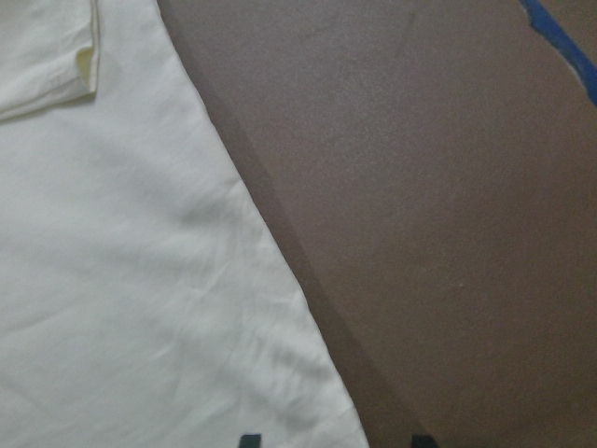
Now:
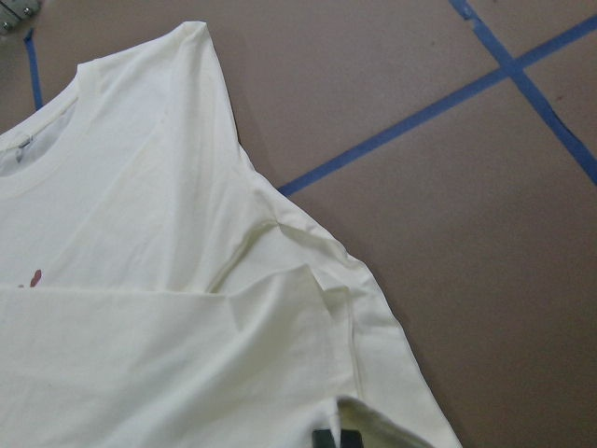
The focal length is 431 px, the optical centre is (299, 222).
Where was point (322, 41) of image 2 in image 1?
out of view
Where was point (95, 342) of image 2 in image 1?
out of view
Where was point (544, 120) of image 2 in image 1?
out of view
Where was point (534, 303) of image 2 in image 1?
out of view
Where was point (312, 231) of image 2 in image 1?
out of view
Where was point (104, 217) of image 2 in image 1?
out of view
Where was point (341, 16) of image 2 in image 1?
out of view
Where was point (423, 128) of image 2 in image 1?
out of view
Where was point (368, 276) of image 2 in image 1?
out of view
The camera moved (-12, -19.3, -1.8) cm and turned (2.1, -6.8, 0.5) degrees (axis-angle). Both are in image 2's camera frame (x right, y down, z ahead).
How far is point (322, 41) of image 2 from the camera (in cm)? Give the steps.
Match in image 1: out of view, so can't triangulate
Depth: about 37.1 cm
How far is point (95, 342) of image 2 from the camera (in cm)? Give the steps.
Match in image 1: out of view, so can't triangulate
Depth: about 34.1 cm
